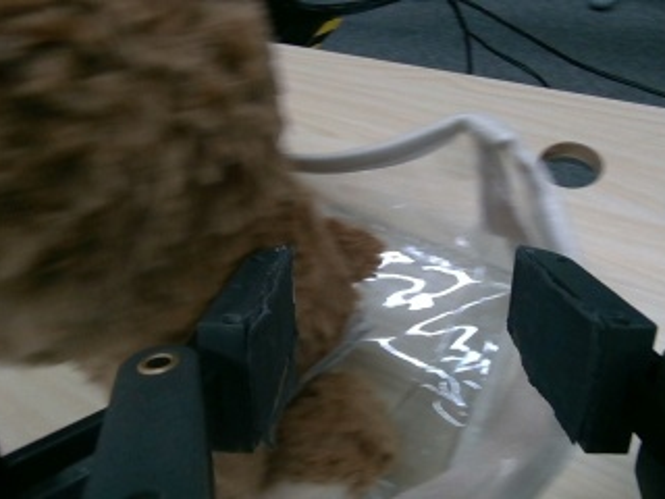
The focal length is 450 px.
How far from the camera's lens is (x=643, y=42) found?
127.1 centimetres

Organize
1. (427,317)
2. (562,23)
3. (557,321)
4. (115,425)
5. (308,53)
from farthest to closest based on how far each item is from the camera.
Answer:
(562,23)
(308,53)
(427,317)
(557,321)
(115,425)

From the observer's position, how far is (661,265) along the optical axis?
293mm

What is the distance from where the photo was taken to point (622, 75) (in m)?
1.22

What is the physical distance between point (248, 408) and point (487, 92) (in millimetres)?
422

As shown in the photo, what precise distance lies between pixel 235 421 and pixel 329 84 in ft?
1.49

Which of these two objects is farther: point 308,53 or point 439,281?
point 308,53

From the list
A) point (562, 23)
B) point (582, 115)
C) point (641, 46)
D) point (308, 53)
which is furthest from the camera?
point (562, 23)

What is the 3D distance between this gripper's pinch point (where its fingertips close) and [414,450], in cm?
19.8

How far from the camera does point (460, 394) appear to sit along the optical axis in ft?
0.92

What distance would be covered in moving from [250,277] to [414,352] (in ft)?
0.77

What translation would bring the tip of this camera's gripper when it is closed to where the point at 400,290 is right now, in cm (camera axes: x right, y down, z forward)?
(3.3, 2.3, 21.4)

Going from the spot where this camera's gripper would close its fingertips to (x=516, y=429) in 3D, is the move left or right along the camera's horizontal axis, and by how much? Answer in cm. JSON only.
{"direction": "right", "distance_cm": 9.3}

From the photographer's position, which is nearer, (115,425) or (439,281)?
(115,425)

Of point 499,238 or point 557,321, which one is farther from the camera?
point 499,238

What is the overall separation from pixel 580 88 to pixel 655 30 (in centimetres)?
33.7

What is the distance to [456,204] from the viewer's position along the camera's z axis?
1.171ft

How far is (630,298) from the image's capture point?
287mm

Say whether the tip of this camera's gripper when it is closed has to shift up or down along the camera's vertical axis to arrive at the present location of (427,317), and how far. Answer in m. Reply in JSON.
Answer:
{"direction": "down", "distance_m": 0.041}

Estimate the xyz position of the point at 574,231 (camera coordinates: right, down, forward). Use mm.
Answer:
(179, -13, 321)

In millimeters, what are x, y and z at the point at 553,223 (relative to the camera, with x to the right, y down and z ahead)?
(161, -19, 318)

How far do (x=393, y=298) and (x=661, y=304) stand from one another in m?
0.18

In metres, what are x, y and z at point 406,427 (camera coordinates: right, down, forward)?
(0.046, 0.111, 0.278)

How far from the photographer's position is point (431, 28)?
5.039 ft

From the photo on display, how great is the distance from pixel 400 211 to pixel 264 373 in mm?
301

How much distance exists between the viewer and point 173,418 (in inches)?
2.15

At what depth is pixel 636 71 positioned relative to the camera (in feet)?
4.00
